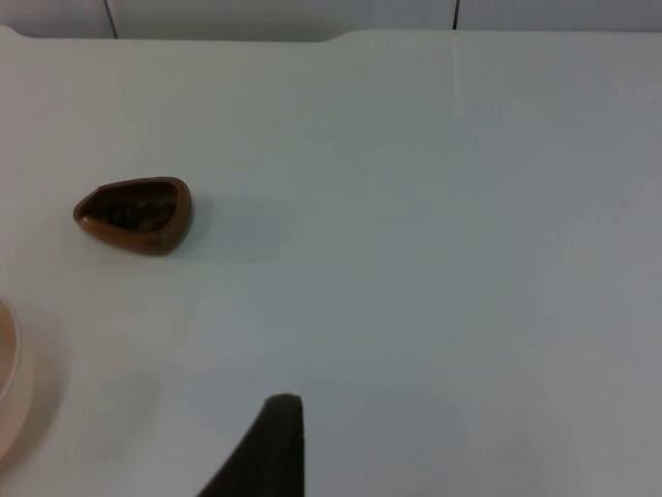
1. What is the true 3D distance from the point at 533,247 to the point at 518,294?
Around 2.0in.
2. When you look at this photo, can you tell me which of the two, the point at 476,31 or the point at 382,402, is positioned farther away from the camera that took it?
The point at 476,31.
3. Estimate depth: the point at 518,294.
Around 18.9in.
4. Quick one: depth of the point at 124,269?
Around 20.0in.
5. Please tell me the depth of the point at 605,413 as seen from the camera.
Around 16.3in.
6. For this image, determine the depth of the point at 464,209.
Around 21.3in.
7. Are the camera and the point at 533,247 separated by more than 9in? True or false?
True.
